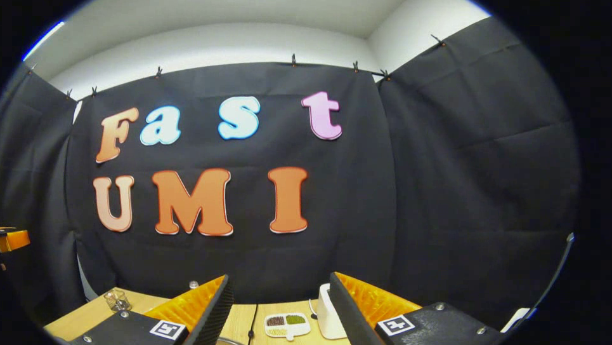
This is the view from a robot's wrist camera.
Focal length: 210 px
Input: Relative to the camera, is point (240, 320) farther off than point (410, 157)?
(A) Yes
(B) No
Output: (B) No
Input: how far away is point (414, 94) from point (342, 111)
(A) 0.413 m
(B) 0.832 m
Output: (A) 0.413 m
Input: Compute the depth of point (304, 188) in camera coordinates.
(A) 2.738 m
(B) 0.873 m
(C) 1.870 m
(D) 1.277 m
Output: (B) 0.873 m
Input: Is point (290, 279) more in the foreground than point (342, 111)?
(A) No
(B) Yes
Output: (B) Yes
